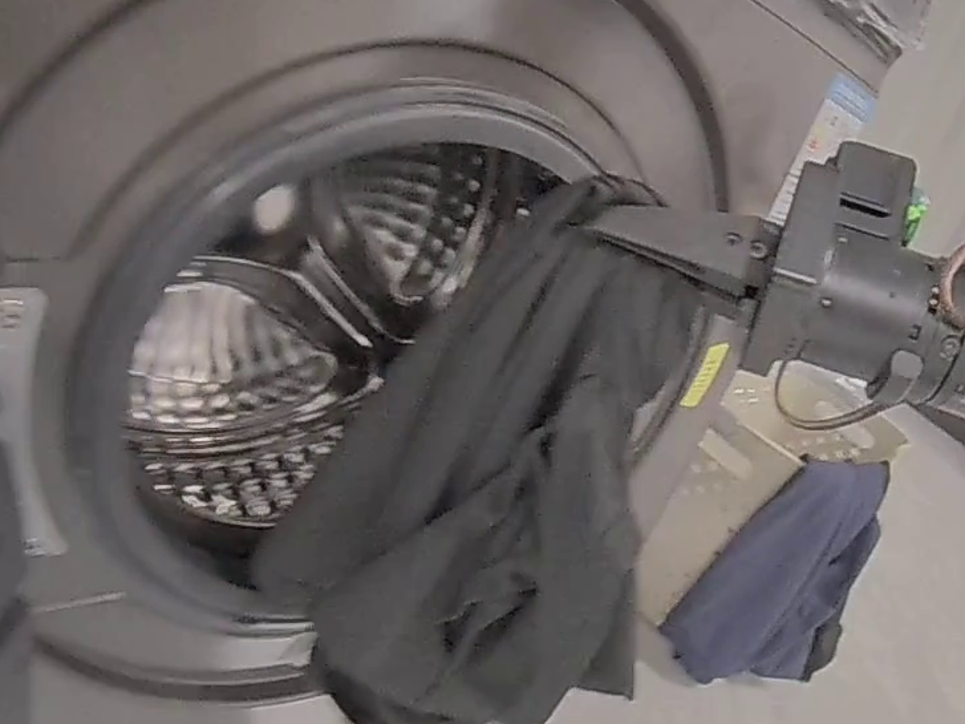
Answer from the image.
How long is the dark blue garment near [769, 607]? About 35.1 cm
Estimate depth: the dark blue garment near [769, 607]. About 83.6 cm
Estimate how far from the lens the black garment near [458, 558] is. About 29.4 cm
